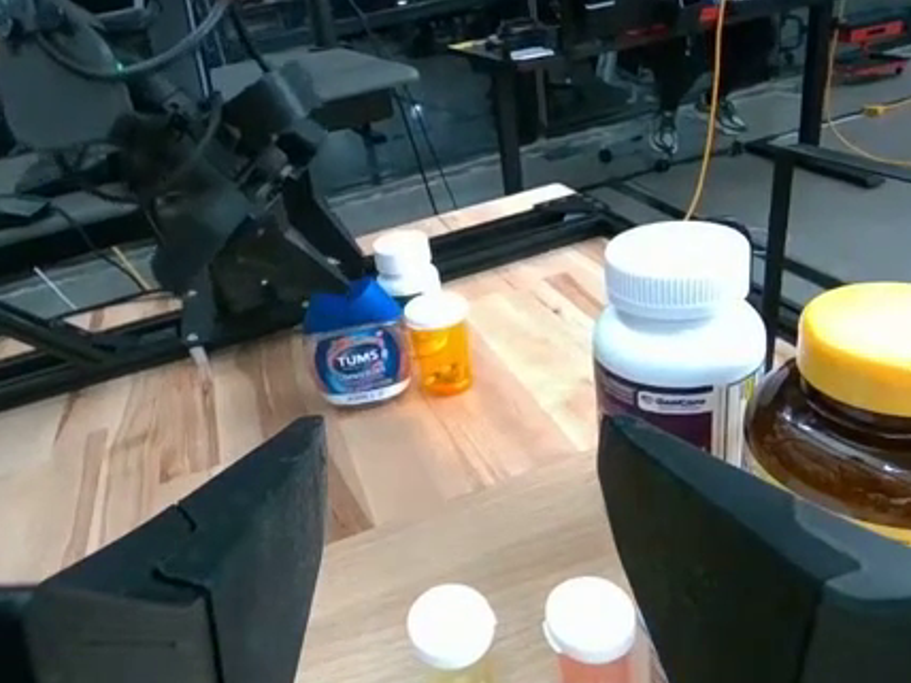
Is the white cap near (677, 262) left or right of the gripper, and by how much? In cm, please.
Answer: 8.4 centimeters right.
In image terms, is the white bottle near (677, 326) left of the end effector?
Answer: No.
whats the distance to the translucent orange pill vial near (435, 311) from the gripper fingers
In cm, please.
Answer: 37.4 centimeters.
How much further along its pointing direction must the tool tip go to reach the level of the white bottle near (677, 326)? In cm, please.
Answer: 13.2 centimeters.
How far is it, along the gripper's heading, from the fingertips to the white cap near (677, 262)? In cm, please.
Answer: 13.9 centimeters.
